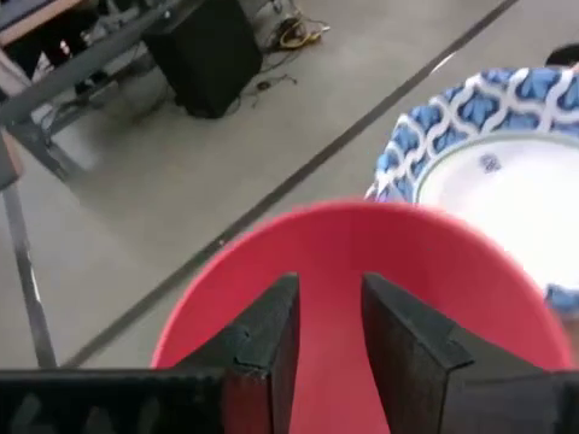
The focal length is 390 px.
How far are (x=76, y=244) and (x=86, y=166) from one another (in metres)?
0.671

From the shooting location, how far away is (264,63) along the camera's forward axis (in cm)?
257.9

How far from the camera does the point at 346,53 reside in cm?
234.6

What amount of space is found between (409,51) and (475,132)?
2125 mm

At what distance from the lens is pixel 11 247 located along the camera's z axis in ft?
7.228

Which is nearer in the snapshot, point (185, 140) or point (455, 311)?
point (455, 311)

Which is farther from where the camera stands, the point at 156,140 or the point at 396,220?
the point at 156,140

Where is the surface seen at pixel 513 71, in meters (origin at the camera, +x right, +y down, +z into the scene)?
(0.159, -0.103, 0.274)

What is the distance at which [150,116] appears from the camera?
262.3cm

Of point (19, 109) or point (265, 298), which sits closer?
point (265, 298)

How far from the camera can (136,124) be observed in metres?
2.613

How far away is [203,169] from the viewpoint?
207.0cm

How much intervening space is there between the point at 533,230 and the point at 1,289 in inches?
95.03

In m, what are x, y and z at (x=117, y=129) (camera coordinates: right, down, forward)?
(-1.165, -0.593, 2.665)

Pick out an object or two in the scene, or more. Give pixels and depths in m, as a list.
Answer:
- red bowl (331,259): 0.192 m

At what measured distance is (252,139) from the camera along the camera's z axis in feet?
6.898

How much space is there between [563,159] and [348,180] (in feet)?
4.683

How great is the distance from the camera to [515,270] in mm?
138
